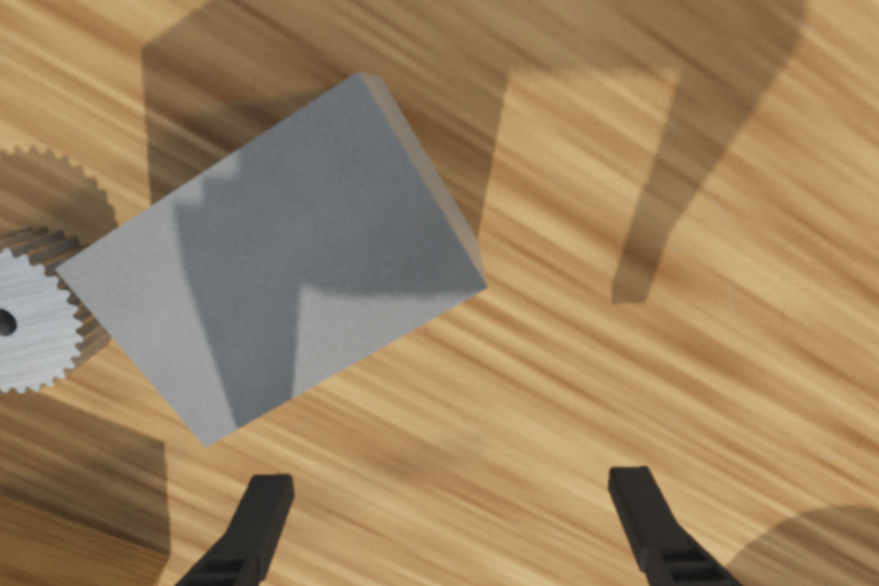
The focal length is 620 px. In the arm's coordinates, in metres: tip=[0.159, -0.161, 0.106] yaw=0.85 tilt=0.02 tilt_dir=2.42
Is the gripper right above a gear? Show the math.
Gear: at (38, 311)
Where the gripper would land: (450, 407)
Offset right in the picture ~ -0.099 m
Offset up in the picture ~ 0.040 m
Picture right, in the arm's axes = (cos(yaw), sin(yaw)) = (cos(0.85), sin(0.85)) = (0.660, 0.751)
Picture up, in the arm's axes = (-sin(yaw), cos(yaw)) = (-0.751, 0.660)
Move = offset right * picture right + offset up * picture up = -0.099 * (0.660, 0.751) + 0.040 * (-0.751, 0.660) = (-0.095, -0.048) m
Goal = tip + move = (0.159, -0.161) + (-0.095, -0.048) = (0.064, -0.209) m
Distance to move = sqrt((-0.095)**2 + (-0.048)**2) = 0.106 m
Lined up (within 0.02 m)? 0.106 >= 0.02, so no
